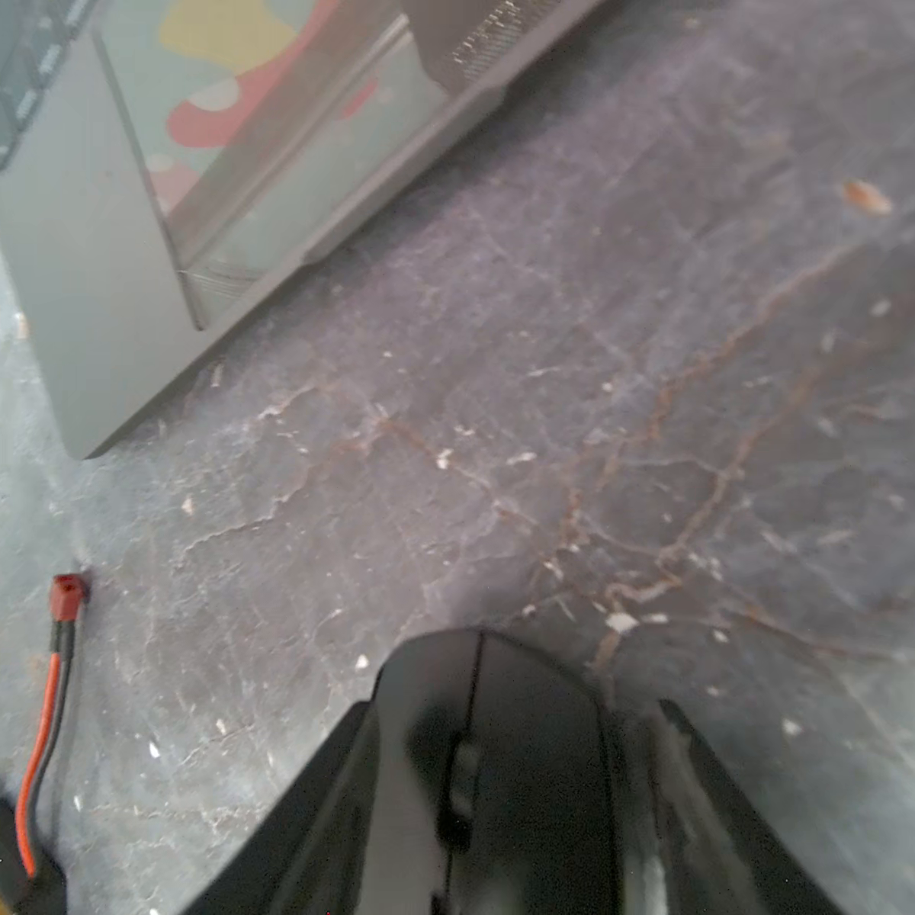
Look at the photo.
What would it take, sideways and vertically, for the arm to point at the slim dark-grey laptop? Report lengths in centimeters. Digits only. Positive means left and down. [8.3, -9.5]
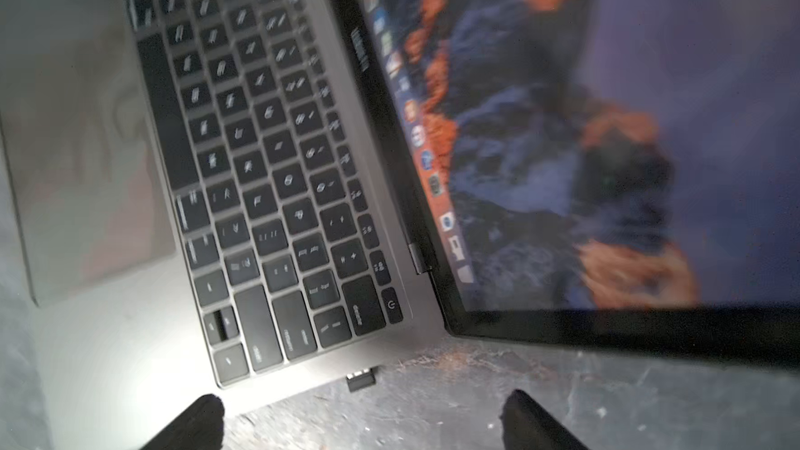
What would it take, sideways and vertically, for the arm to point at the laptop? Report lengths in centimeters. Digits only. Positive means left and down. [2.5, -4.4]
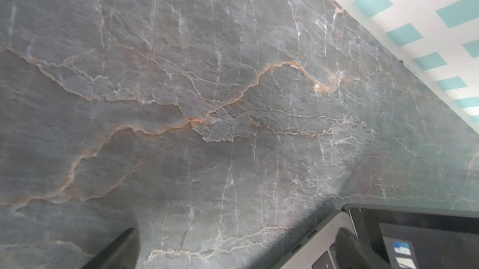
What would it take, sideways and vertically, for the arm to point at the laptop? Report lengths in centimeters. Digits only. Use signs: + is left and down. [-12.5, 2.5]
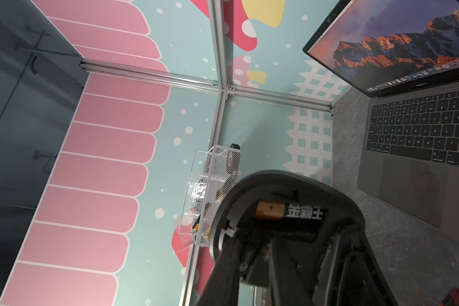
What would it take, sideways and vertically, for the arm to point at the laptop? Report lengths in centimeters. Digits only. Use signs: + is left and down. [-29.9, -2.4]
